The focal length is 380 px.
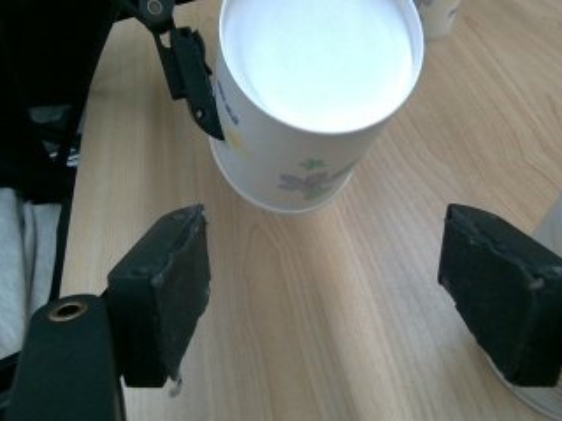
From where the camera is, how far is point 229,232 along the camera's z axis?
0.801ft

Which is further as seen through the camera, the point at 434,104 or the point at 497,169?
the point at 434,104

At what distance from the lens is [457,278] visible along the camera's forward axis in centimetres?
8.9

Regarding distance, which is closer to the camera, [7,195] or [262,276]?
[262,276]

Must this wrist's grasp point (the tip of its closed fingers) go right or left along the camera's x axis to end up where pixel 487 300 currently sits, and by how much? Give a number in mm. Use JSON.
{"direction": "right", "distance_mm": 30}

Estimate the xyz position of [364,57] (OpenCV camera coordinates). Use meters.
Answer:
(0.028, -0.051, 0.126)

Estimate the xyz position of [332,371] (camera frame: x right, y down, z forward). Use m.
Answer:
(0.026, 0.079, 0.187)

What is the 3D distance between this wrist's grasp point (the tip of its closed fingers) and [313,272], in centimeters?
11.1

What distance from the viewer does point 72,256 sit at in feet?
0.83

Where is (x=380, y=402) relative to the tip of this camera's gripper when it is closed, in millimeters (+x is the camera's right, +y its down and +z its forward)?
(33, 83, 63)

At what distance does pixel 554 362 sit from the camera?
6.8 cm

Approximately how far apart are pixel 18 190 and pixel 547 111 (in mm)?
399

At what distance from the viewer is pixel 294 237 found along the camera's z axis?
234 millimetres

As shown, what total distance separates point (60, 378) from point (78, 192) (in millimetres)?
266

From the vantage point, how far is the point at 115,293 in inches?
2.66

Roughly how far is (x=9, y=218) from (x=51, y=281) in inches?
2.22

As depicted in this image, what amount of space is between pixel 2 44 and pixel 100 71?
78 mm

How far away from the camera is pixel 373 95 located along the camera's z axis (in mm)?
124

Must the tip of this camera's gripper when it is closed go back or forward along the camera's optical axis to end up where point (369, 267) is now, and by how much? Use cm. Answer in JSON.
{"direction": "forward", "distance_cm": 10.2}

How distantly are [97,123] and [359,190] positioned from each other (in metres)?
0.23

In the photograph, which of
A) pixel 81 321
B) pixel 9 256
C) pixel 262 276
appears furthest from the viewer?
pixel 9 256

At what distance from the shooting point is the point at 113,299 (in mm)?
68

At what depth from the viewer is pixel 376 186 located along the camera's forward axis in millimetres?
245

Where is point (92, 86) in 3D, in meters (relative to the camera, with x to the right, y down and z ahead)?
(-0.178, -0.117, 0.365)

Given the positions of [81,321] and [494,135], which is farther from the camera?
[494,135]

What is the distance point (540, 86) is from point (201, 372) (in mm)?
299

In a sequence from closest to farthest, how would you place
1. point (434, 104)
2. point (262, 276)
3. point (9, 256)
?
point (262, 276) → point (9, 256) → point (434, 104)
